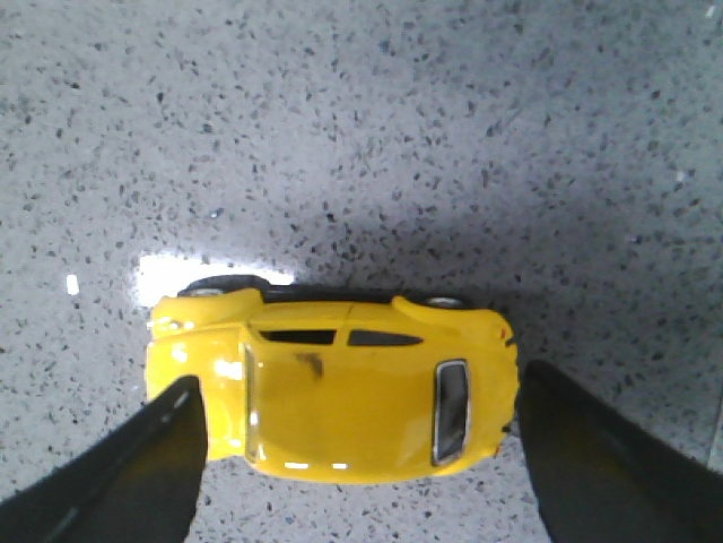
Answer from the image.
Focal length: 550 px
1. In this image, how far are the gripper's fingertips from the toy car (cm)? Leave out the unit.
2.0
